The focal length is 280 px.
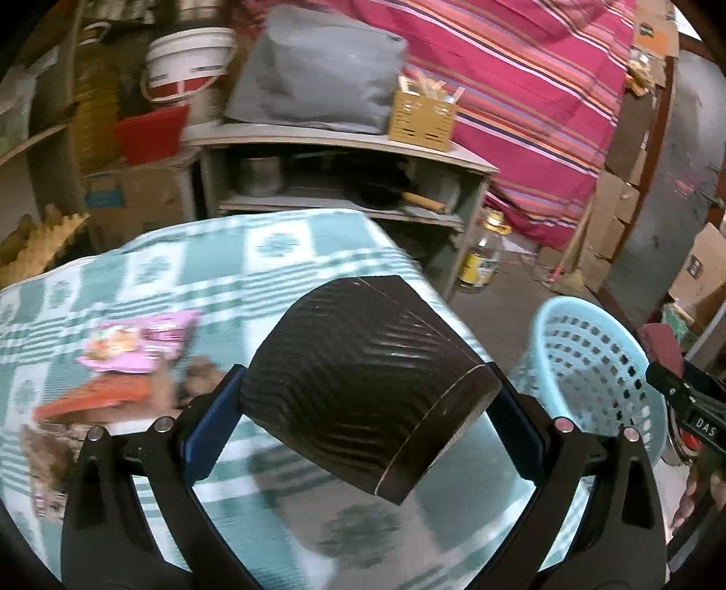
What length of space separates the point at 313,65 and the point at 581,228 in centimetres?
148.4

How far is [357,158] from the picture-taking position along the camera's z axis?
84.0cm

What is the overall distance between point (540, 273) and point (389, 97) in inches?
49.44

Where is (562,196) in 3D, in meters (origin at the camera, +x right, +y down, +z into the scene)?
(1.009, -0.469, 1.093)

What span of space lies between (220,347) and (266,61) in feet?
2.457

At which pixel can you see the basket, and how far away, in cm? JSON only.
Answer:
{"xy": [590, 363], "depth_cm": 31.0}

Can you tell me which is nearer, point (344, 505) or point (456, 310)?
point (344, 505)

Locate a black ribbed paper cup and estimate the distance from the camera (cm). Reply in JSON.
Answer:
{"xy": [359, 386], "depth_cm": 7.7}

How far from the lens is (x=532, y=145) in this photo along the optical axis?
2.990 feet

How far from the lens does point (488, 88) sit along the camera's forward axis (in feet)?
2.478

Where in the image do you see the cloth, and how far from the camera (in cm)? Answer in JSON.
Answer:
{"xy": [254, 254], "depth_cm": 30.4}

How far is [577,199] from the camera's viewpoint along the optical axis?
111.7 cm

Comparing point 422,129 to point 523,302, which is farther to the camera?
point 523,302

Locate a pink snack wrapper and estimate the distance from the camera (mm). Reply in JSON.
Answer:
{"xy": [136, 341], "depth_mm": 172}

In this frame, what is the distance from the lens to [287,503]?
128 millimetres

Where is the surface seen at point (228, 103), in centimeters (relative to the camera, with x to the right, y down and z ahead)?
(-41.4, -57.4, 65.2)

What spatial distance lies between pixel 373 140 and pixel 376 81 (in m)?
0.166

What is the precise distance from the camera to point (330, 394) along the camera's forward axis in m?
0.078

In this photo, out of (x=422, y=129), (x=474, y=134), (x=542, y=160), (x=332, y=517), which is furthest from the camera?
(x=542, y=160)

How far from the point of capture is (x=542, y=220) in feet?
3.902

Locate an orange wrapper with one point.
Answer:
(91,400)

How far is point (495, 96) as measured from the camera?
0.778m
